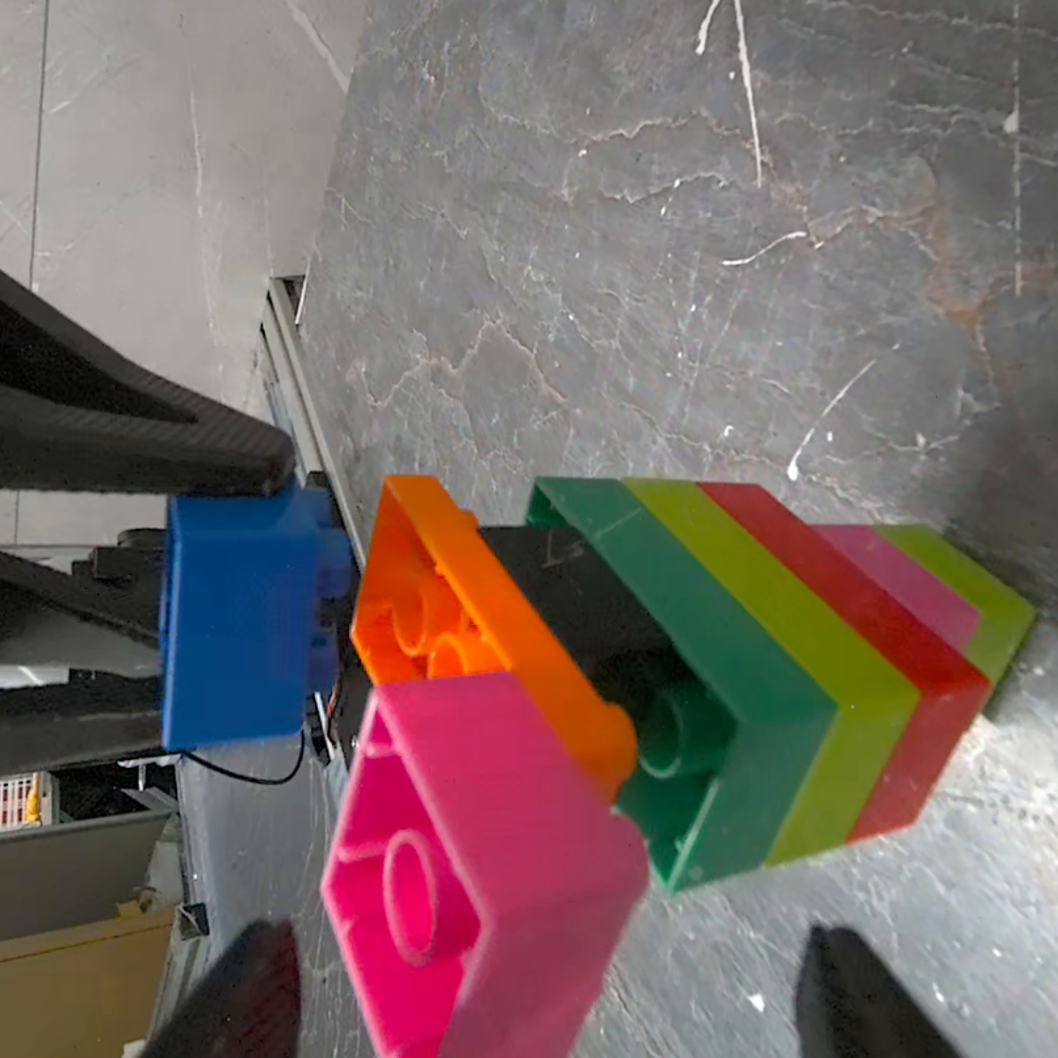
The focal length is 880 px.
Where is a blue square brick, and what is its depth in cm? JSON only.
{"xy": [240, 625], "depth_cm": 12.5}
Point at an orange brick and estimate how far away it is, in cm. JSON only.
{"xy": [477, 612], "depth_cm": 12.3}
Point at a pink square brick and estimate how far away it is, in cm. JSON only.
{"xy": [477, 901], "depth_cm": 8.2}
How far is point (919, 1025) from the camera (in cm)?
7.6
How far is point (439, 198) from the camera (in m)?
0.45
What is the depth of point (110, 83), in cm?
59.9
